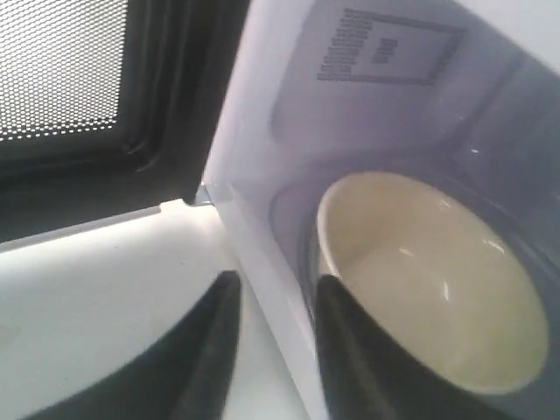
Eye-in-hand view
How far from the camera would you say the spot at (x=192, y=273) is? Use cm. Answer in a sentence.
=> Looking through the camera, the spot at (x=192, y=273) is about 29.8 centimeters away.
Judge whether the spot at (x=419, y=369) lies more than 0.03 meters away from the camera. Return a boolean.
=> True
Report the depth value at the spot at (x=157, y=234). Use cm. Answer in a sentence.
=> In camera coordinates, the spot at (x=157, y=234) has a depth of 31.1 centimeters.
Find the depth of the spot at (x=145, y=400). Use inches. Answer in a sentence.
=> Relative to the camera, the spot at (x=145, y=400) sits at a depth of 2.4 inches.
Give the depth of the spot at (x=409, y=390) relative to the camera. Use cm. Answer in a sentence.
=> From the viewpoint of this photo, the spot at (x=409, y=390) is 6.7 centimeters away.
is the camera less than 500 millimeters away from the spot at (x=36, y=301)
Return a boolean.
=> True
